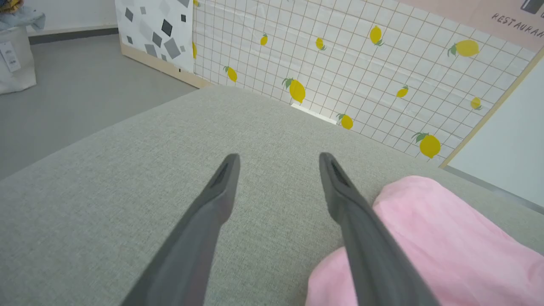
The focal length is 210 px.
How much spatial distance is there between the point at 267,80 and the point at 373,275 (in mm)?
962

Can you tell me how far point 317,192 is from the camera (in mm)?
253

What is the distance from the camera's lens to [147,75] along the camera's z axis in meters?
1.150

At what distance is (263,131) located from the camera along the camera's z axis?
0.337m

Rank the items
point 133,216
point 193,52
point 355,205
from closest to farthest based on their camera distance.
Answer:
point 355,205 < point 133,216 < point 193,52

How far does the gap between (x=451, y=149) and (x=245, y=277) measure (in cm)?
96.1

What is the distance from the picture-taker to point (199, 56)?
103.9 centimetres

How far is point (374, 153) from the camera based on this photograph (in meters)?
0.363

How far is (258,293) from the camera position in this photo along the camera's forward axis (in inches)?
6.36

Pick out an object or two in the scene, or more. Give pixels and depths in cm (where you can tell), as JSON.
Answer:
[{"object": "lemon-print grid panel", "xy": [361, 72], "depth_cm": 78.8}, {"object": "garment", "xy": [446, 238]}]

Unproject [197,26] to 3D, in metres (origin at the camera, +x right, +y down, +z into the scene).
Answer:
(-0.340, -0.554, 0.959)

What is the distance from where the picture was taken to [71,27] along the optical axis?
4.188 feet

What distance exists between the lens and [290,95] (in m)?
0.950

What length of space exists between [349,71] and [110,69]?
1.247 meters

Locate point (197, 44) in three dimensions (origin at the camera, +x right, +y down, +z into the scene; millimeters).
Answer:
(-356, -491, 1009)

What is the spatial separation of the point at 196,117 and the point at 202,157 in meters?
0.102

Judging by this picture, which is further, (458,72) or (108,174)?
(458,72)

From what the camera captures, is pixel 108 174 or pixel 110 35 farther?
pixel 110 35
